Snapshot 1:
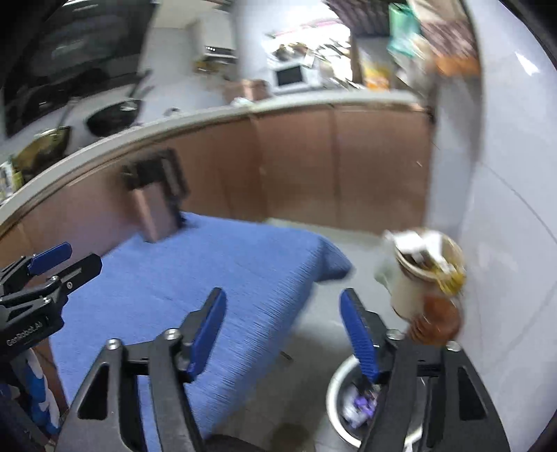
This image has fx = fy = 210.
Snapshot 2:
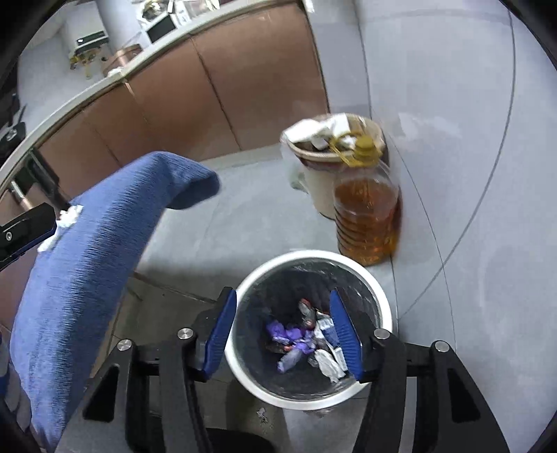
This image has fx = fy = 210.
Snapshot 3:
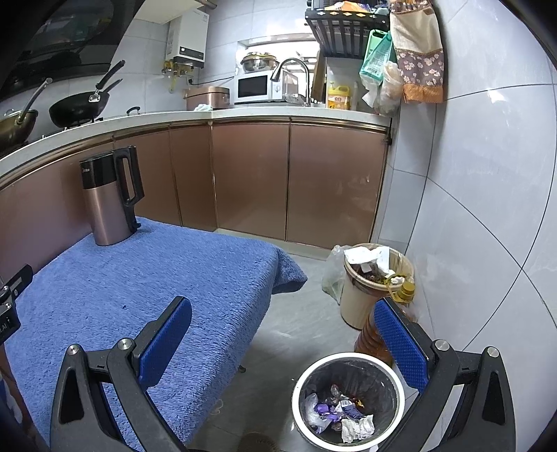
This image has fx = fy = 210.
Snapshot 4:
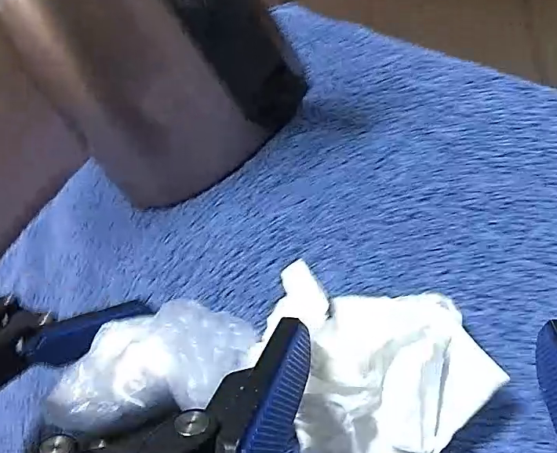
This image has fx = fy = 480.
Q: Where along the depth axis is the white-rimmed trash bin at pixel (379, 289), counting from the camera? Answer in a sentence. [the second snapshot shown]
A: The camera sees the white-rimmed trash bin at pixel (379, 289) at a depth of 0.279 metres.
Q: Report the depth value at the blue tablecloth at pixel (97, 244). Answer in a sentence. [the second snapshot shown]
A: The camera depth at the blue tablecloth at pixel (97, 244) is 0.195 metres.
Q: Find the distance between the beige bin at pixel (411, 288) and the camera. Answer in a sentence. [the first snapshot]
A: The distance from the camera to the beige bin at pixel (411, 288) comes out to 0.603 metres.
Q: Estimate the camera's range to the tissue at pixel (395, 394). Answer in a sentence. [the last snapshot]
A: The tissue at pixel (395, 394) appears at a camera distance of 0.110 metres.
